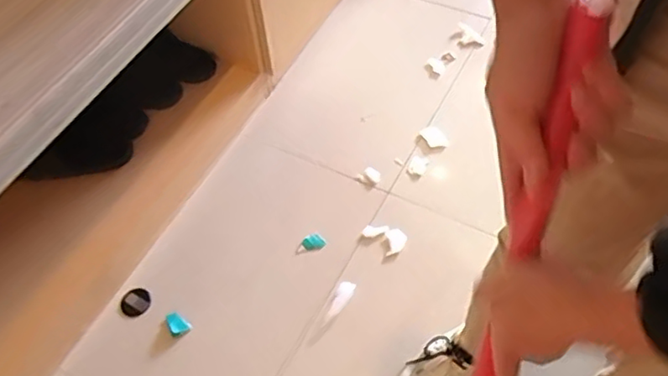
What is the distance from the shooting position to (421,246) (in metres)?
1.192

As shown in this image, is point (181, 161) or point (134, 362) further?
point (181, 161)

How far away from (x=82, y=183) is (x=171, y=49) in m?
0.346

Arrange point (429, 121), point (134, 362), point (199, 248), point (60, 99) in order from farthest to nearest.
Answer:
point (429, 121) → point (199, 248) → point (134, 362) → point (60, 99)

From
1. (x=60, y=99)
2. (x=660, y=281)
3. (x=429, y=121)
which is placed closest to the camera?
(x=660, y=281)

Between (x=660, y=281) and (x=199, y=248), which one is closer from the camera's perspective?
(x=660, y=281)

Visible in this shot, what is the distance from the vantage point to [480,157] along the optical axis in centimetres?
128.9

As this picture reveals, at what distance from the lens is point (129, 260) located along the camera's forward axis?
1.217 m

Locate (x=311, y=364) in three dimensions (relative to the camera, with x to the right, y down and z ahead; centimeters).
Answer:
(-3.8, 30.6, 104.8)

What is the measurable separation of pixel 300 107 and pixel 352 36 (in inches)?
9.58

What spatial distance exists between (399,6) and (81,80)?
3.033 feet

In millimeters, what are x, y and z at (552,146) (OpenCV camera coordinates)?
(132, -25, 365)

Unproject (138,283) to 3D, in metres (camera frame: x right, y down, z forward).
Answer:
(-0.383, 0.186, 1.184)

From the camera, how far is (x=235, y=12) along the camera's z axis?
4.715ft

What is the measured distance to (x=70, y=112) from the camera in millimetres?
889

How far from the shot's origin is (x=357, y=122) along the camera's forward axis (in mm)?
1402

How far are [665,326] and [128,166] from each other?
3.629ft

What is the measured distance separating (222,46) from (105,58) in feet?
1.876

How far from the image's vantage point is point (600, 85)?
34.5 centimetres

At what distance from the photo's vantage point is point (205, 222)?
128.2cm

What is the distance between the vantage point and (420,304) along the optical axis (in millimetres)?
1118

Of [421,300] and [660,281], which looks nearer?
[660,281]

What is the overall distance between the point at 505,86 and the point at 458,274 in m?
0.822
